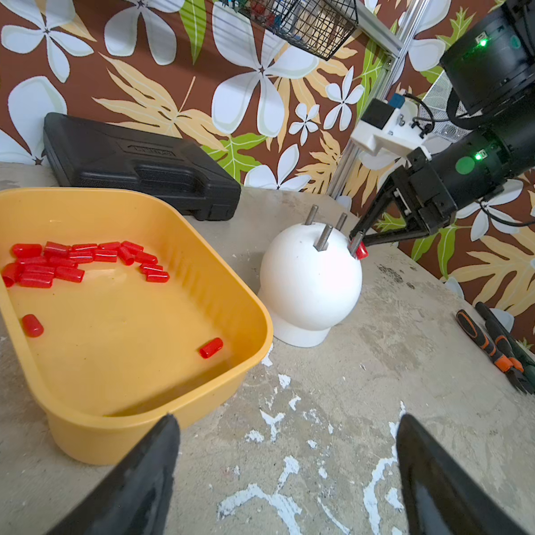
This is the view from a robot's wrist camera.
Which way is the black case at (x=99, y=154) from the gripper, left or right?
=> left
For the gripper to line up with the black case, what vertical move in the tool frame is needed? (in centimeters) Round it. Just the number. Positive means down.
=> -3
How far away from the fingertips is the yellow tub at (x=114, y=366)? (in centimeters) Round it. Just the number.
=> 20
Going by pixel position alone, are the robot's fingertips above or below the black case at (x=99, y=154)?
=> below
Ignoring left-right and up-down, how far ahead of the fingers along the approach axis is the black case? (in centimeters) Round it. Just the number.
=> 33
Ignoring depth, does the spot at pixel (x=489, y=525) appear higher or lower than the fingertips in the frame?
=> lower
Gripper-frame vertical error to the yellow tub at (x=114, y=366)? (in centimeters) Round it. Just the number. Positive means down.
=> 9
